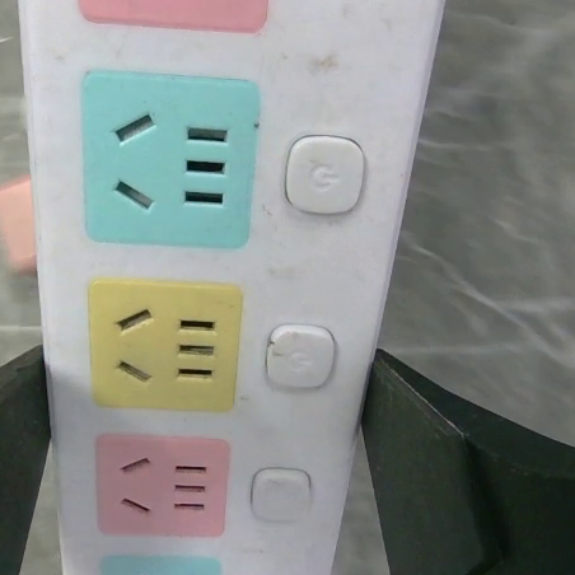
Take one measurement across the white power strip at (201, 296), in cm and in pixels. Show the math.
Actual size ≈ 7.7 cm
Endpoints: (41, 296), (384, 296)
Size in pixels = 384 - 41 = 343 px
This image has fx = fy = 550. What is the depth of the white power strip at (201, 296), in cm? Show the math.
Distance = focal length * actual size / size in pixels = 550 * 7.7 / 343 = 12.3 cm
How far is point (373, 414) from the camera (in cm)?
13.0
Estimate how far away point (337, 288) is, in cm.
12.3
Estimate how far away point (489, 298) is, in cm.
26.7
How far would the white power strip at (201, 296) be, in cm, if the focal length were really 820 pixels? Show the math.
Distance = focal length * actual size / size in pixels = 820 * 7.7 / 343 = 18.4 cm
